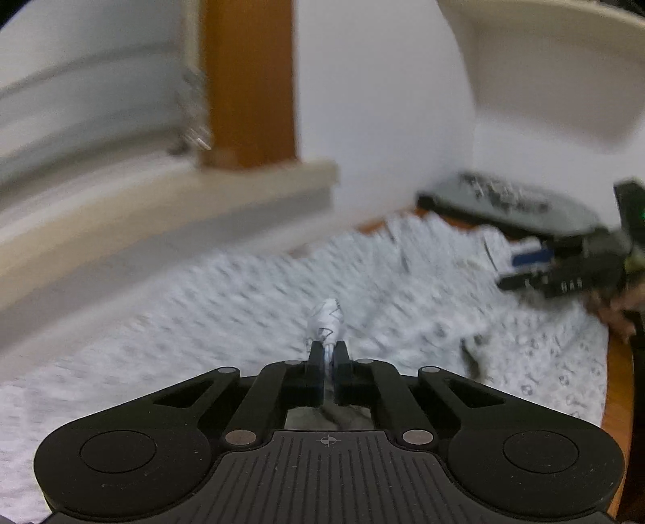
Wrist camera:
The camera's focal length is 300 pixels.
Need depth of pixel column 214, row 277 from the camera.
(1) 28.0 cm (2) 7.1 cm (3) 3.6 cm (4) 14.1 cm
(1) 28.0 cm
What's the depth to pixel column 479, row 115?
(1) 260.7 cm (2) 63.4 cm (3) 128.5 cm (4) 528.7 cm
(2) 63.4 cm
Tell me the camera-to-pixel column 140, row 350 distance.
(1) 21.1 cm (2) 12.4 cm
(1) 21.1 cm
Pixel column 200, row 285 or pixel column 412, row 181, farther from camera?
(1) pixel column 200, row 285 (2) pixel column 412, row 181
(2) pixel column 412, row 181
